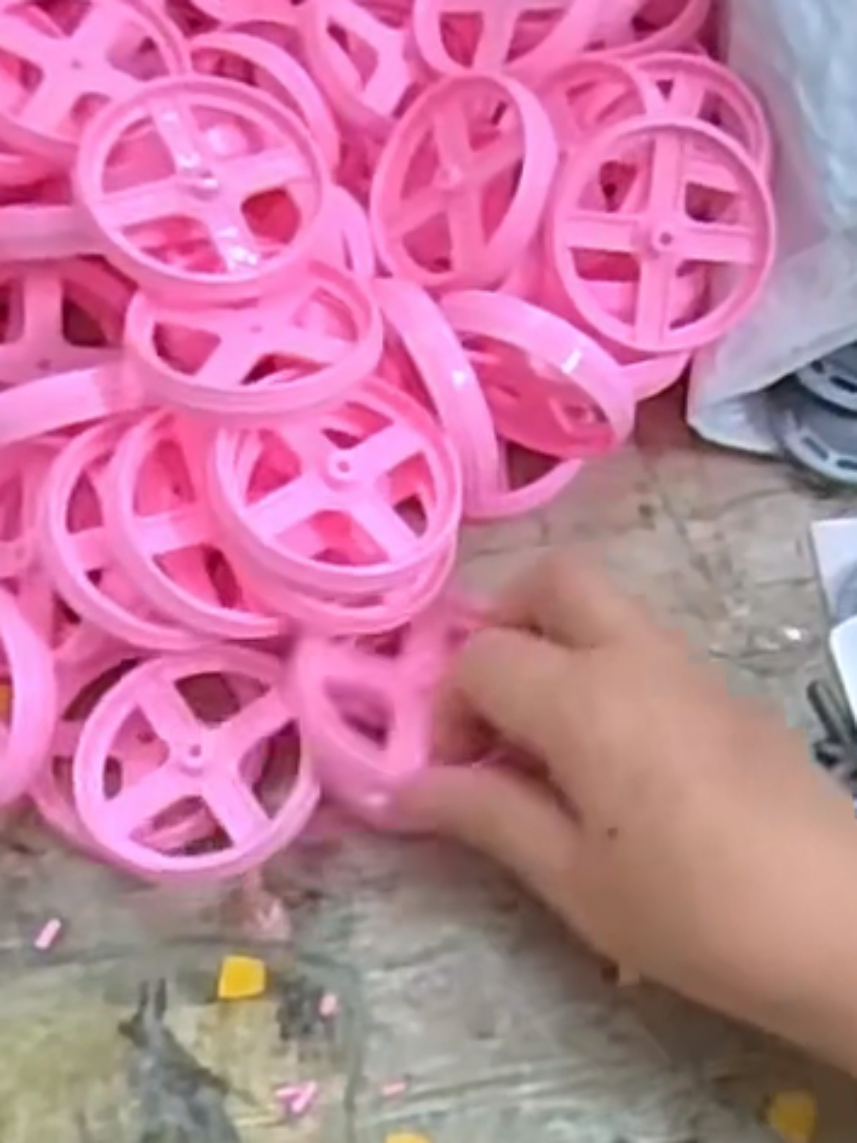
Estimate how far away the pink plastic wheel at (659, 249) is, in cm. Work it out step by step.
Edge pixels: (661, 115), (661, 356)
Real span ≈ 6.8 cm
Apparent span = 356 - 115 = 241 px
Focal length ≈ 1460 px
Distance from the camera = focal length × real span / apparent span = 1460 × 6.8 / 241 = 41.2 cm
